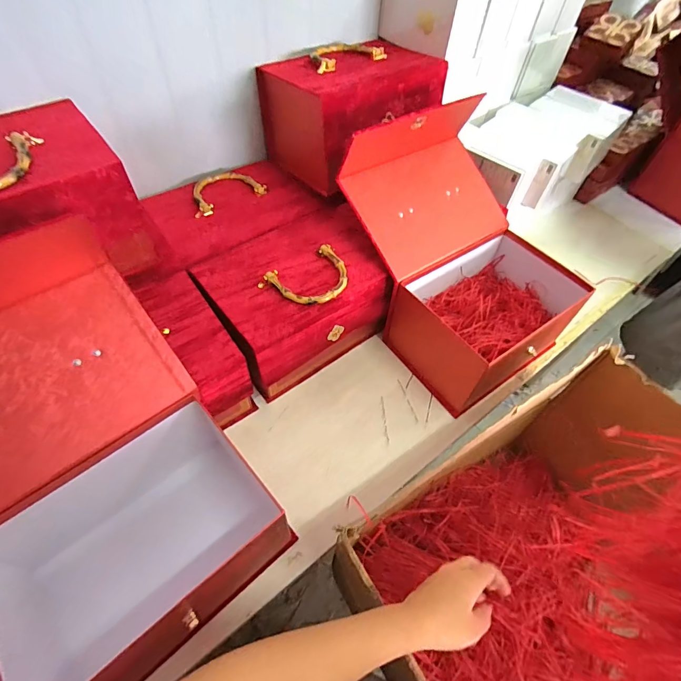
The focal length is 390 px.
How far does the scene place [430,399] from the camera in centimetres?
72.7

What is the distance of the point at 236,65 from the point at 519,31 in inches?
23.64

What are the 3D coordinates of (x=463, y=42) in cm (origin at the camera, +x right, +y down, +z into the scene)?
(23.8, -57.7, 75.7)

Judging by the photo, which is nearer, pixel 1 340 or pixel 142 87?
pixel 1 340

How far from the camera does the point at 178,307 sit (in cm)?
61.1

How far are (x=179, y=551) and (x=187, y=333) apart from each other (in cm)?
31.0

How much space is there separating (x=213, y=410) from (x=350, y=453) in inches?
9.39

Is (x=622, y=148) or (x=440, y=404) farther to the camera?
(x=622, y=148)

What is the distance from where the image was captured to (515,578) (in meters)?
0.634

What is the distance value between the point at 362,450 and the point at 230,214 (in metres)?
0.505

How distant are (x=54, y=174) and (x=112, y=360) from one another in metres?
0.241

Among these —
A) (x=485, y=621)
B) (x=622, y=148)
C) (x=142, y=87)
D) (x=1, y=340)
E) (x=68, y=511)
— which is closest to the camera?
(x=485, y=621)

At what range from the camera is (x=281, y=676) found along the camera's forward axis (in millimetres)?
302

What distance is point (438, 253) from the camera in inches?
28.02

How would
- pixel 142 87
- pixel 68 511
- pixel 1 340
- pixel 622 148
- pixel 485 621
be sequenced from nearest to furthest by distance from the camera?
pixel 485 621
pixel 1 340
pixel 68 511
pixel 142 87
pixel 622 148

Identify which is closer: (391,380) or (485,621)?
(485,621)

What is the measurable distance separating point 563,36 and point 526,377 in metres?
0.824

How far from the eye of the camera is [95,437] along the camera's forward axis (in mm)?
472

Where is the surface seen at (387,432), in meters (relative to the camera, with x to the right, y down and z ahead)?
(0.082, 0.162, 0.687)

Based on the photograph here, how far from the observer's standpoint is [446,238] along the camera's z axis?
728mm

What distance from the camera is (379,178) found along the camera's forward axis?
27.35 inches

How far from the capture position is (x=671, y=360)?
2.944 ft

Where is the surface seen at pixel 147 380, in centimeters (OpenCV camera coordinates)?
(-25.1, 5.2, 50.9)
